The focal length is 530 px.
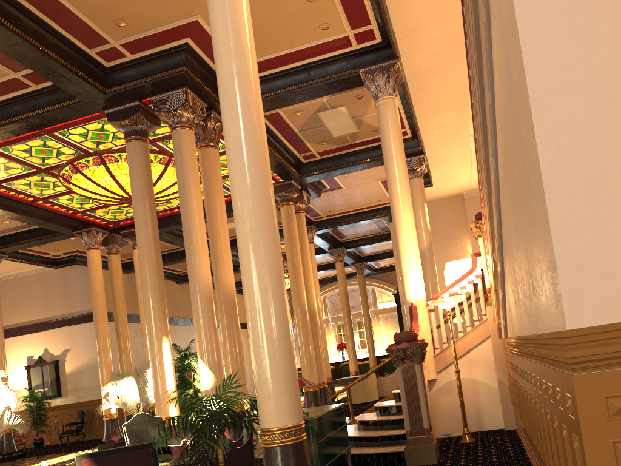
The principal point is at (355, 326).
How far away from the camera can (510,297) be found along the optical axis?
17.3ft

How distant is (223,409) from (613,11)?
11.5ft

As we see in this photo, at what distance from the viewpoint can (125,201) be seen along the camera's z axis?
1161 cm

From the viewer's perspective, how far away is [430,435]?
6.42 meters

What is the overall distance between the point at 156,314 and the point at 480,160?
5429 mm

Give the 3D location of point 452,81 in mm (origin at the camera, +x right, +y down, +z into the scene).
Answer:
(1850, -4676, 10029)

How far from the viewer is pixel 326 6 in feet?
23.8

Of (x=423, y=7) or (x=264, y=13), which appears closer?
(x=264, y=13)

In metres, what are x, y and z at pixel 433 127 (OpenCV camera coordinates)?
(1.80, -4.54, 11.99)

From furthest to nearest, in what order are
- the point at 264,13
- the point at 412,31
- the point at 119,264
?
the point at 119,264
the point at 412,31
the point at 264,13

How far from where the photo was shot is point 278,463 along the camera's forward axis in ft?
13.4

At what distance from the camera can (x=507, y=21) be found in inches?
108

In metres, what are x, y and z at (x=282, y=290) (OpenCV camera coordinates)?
(-0.57, -0.30, 4.25)

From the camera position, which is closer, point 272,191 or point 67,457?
point 272,191

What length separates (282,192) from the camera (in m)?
12.8

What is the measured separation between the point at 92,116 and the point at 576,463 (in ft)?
31.7

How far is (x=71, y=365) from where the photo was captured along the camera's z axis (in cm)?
1839

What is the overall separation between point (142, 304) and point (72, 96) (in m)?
7.32

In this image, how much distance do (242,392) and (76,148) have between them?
8206 mm

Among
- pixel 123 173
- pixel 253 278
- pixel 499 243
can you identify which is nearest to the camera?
pixel 253 278

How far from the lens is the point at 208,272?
26.9 ft

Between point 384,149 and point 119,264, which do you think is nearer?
point 384,149

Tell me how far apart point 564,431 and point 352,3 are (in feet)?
22.3
